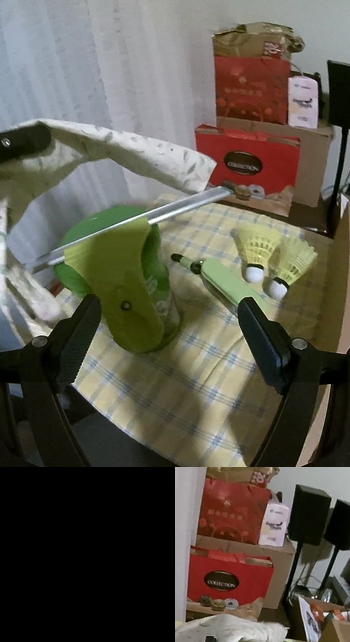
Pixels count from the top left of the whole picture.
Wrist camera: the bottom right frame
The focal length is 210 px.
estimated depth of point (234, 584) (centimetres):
69.9
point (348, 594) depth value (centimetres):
105.6
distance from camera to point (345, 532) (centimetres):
97.9
